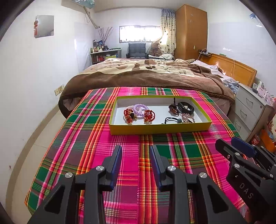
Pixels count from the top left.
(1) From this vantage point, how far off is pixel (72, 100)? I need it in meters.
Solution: Approximately 0.832 meters.
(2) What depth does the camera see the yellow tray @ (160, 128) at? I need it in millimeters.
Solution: That's 247 millimeters.
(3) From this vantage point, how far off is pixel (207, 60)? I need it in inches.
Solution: The camera is 60.7 inches from pixel (207, 60).
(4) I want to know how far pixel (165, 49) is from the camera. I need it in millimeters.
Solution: That's 2325 millimeters.
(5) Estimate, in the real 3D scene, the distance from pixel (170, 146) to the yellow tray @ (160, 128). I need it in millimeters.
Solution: About 48 millimeters apart.
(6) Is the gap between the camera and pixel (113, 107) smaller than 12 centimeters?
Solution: nope
